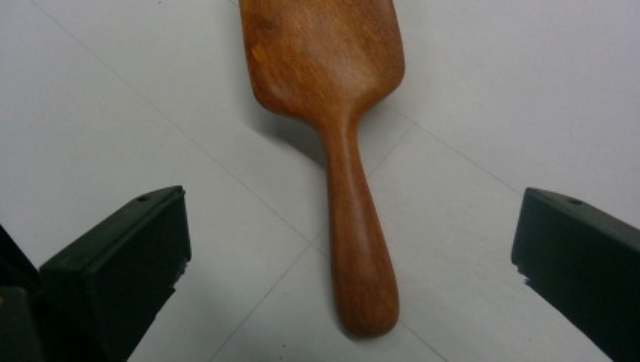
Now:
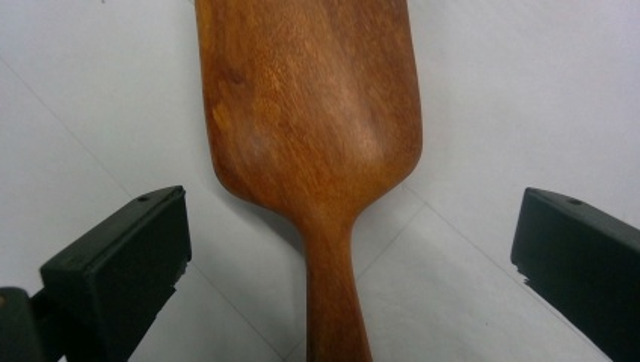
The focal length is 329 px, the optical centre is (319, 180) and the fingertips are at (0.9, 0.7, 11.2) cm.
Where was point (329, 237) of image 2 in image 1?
[341, 128]
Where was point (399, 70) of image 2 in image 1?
[383, 14]
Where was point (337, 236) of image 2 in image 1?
[346, 127]
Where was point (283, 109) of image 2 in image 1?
[303, 41]
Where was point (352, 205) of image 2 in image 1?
[356, 106]
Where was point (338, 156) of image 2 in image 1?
[344, 70]
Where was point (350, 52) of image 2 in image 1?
[348, 2]
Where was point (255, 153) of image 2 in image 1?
[284, 73]
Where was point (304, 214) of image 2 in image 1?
[321, 113]
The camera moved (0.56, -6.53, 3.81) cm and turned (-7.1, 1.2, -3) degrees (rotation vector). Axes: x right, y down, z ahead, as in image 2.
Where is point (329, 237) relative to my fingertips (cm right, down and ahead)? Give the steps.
Same point in image 1: (341, 128)
Lens distortion: small
Without the rotation = (341, 128) rotated by (7.1, -1.2, 3) degrees = (338, 86)
Parallax in y = 86 − 237 = -151 px
Pixels from centre = 86 − 180 = -94 px
Depth = (focal length × move down − pixels from centre × move ahead) / parallax = (329 × (-6.53) − (-94) × 3.81) / (-151) = (-2148.37 − (-358.14)) / (-151) = -1790.23 / (-151) = 11.9 cm
Right of the camera = (x − centre x) × depth / focal length = (329 − 319) × 11.9 / 329 = 0.4 cm
Down from the camera = (y − centre y) × depth / focal length = (237 − 180) × 11.9 / 329 = 2.1 cm
Offset = (right, down, depth) − fingertips = (0.4, 2.1, 11.9) − (0.9, 0.7, 11.2) = (-0.5, 1.4, 0.7) cm
If I closed now, would that point be between the fingertips? maybe
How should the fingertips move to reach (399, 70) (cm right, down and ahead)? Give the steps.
Same point in image 1: (383, 14)
Lens distortion: small
Without the rotation = (383, 14) rotated by (7.1, -1.2, 3) degrees = (391, -36)
Parallax in y = -36 − 70 = -106 px
Pixels from centre = -36 − 180 = -216 px
Depth = (focal length × move down − pixels from centre × move ahead) / parallax = (329 × (-6.53) − (-216) × 3.81) / (-106) = (-2148.37 − (-822.96)) / (-106) = -1325.41 / (-106) = 12.5 cm
Right of the camera = (x − centre x) × depth / focal length = (399 − 319) × 12.5 / 329 = 3.0 cm
Down from the camera = (y − centre y) × depth / focal length = (70 − 180) × 12.5 / 329 = -4.2 cm
Offset = (right, down, depth) − fingertips = (3.0, -4.2, 12.5) − (0.9, 0.7, 11.2) = (2.1, -4.9, 1.3) cm
If I closed now, would that point be between the fingertips? no
